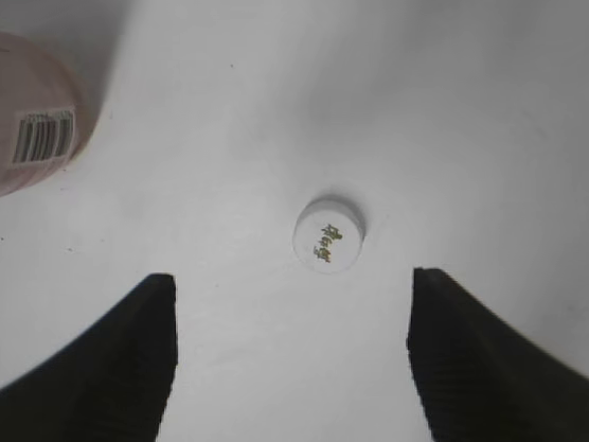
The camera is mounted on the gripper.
What is the depth separation between the surface at (30, 421) and the surface at (586, 243), the farther of the two? Answer in cm.
by 11.7 cm
Of the two, the surface at (563, 181) and the surface at (10, 392), which is closest to the camera?
The surface at (10, 392) is closer to the camera.
Tell me how far it is between the surface at (304, 188) and the surface at (30, 421). Answer in cm.
About 14.3 cm.
Judging from the image, how far is the surface at (219, 242) from the surface at (563, 181)? Answer in cm.
Best guess: 13.0 cm.
